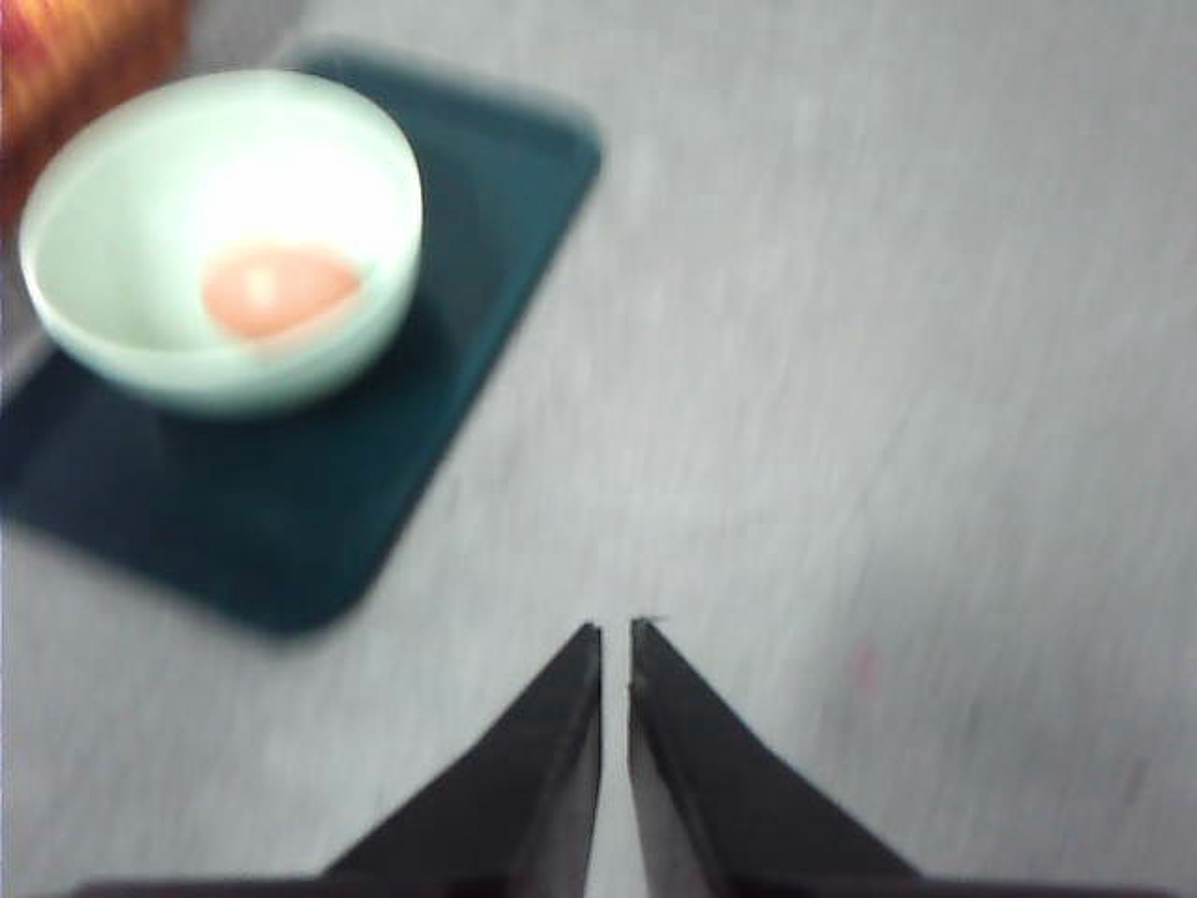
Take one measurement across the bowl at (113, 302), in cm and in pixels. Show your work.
Physical size ≈ 13.3 cm
Edge pixels: (17, 243), (421, 243)
Size in pixels = 421 − 17 = 404 px
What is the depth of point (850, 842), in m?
0.071
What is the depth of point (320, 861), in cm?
25.5
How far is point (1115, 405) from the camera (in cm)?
35.0
